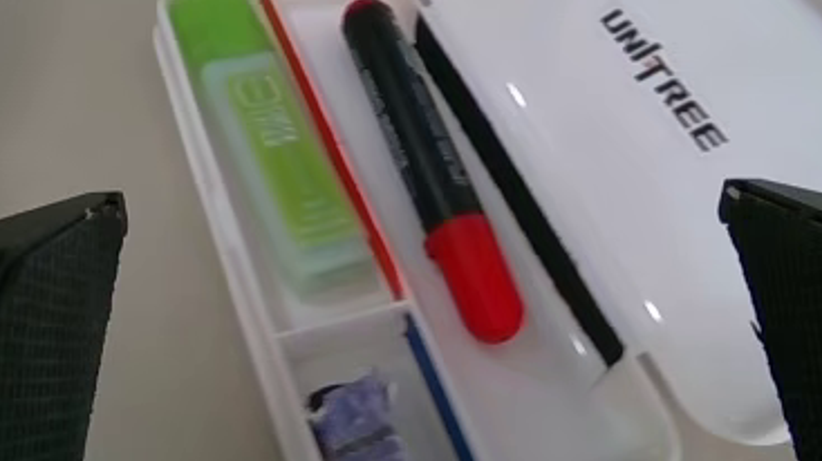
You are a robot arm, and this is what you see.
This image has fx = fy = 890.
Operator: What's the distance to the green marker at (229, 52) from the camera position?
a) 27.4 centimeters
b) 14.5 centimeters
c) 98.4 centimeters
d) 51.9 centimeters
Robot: a
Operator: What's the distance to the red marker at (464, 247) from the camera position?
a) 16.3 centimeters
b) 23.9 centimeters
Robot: b
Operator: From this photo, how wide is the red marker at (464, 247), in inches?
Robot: 0.7 inches.
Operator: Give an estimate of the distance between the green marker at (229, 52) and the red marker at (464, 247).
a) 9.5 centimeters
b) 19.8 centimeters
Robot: a
